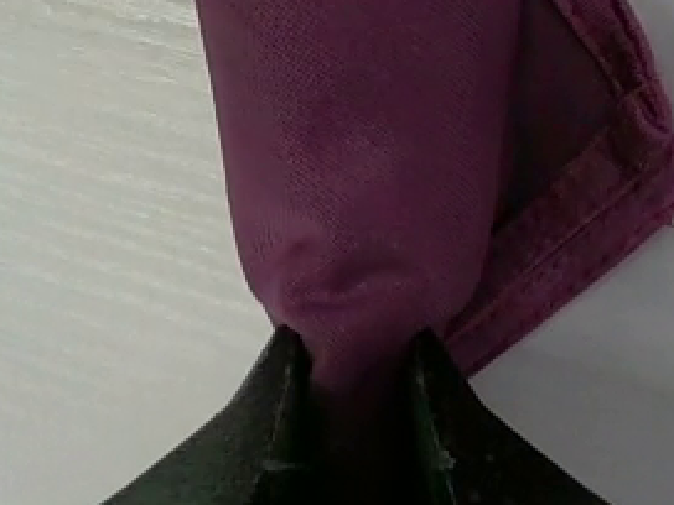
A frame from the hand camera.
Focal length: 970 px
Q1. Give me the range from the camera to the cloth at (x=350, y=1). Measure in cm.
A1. Approx. 11.1 centimetres

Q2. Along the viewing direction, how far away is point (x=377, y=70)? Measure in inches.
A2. Approx. 4.4 inches

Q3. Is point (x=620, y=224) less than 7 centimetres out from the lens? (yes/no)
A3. No

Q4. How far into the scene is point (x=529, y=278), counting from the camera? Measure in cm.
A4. Approx. 13.3 centimetres

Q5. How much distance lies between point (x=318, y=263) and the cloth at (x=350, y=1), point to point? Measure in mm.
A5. Approx. 32 millimetres

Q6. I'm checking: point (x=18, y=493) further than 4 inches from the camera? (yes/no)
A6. Yes

